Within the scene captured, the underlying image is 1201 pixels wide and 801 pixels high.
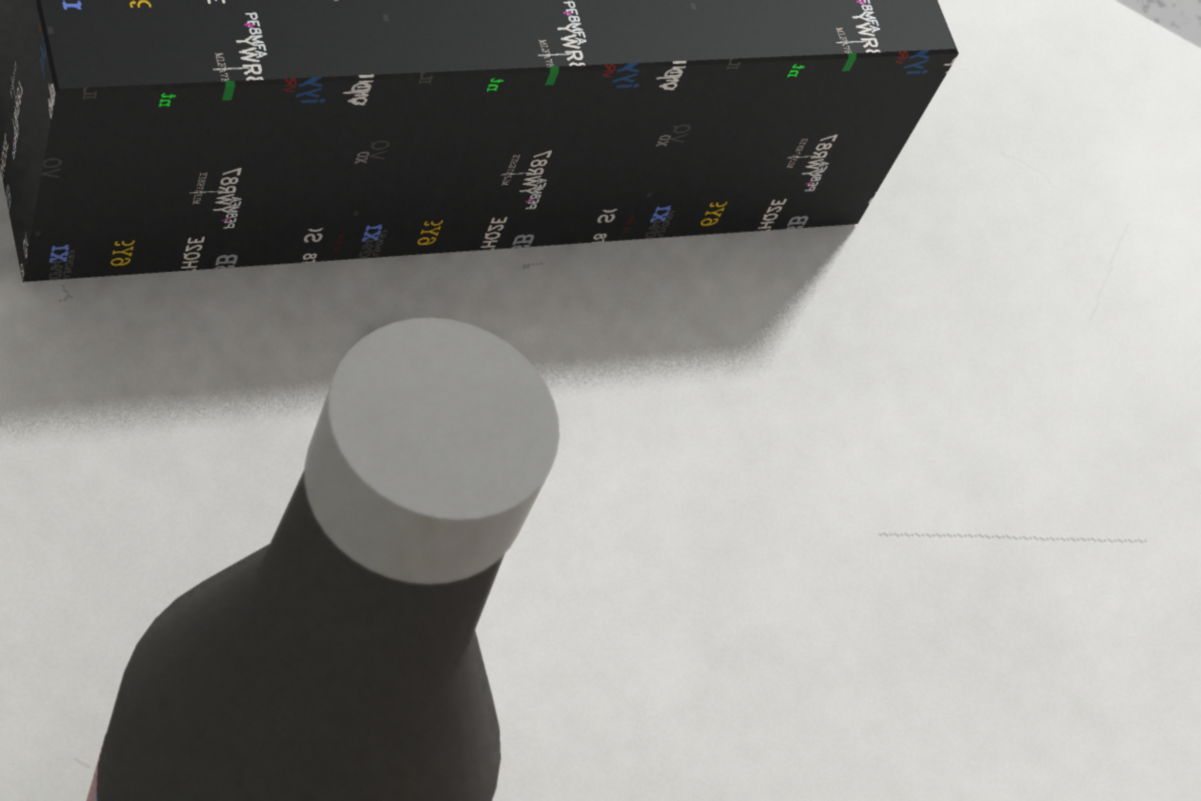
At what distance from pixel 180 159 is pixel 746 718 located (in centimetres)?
17.3

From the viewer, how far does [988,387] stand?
26.76 inches

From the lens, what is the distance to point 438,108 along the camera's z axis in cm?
60.5

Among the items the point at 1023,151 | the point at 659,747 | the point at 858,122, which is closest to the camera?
the point at 659,747

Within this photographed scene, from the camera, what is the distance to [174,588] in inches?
23.27

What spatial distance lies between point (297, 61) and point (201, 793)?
0.222m

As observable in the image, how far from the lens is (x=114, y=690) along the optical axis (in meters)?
0.575

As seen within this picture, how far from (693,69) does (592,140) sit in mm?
30

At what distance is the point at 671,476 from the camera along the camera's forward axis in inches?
25.22

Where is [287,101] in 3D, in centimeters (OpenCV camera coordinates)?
(-6.6, -6.3, 58.8)

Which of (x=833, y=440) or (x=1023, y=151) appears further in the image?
(x=1023, y=151)

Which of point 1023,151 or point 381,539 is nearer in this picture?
point 381,539

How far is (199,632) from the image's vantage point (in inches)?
15.93

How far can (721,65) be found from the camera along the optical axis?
0.619m

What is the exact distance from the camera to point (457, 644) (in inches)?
15.06

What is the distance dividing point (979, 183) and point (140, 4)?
0.236 meters

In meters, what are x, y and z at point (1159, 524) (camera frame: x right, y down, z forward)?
(0.135, 0.030, 0.672)

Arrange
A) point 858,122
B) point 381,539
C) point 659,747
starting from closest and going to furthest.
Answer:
point 381,539
point 659,747
point 858,122

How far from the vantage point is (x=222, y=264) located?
63.6 centimetres

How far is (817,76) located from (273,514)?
158mm

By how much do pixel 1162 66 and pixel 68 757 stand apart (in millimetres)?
362

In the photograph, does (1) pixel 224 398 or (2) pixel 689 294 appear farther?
(2) pixel 689 294

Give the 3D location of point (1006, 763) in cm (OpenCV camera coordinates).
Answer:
(9.1, 8.1, 62.4)
